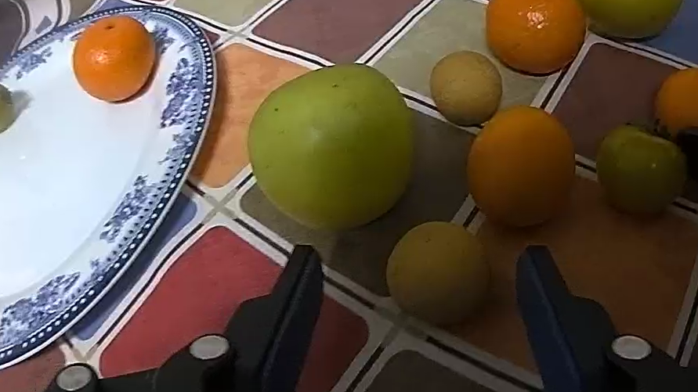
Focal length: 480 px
Under the rule 'ignore the stemmed mandarin at (533, 23) unless it is the farther of it and the small brown-green fruit at (437, 272) from the lens', is the stemmed mandarin at (533, 23) ignored?
Options: no | yes
no
If a card slides sideways across the lens and the tan fruit at (465, 88) is still visible after the big green apple at (330, 145) is hidden, which side did the card come from, right or left?
Options: right | left
left
Suppose the big green apple at (330, 145) is rotated so it points at the tan fruit at (465, 88). Does it then point right or left in the camera's view?
Options: left | right
right
If a person looks straight into the lens, is the green persimmon at (639, 167) on their right side relative to the stemmed mandarin at (533, 23)?
Options: no | yes
no
Reading the image from left to right, which do you come to first, the small brown-green fruit at (437, 272) or the green persimmon at (639, 167)?
Options: the green persimmon | the small brown-green fruit
the small brown-green fruit
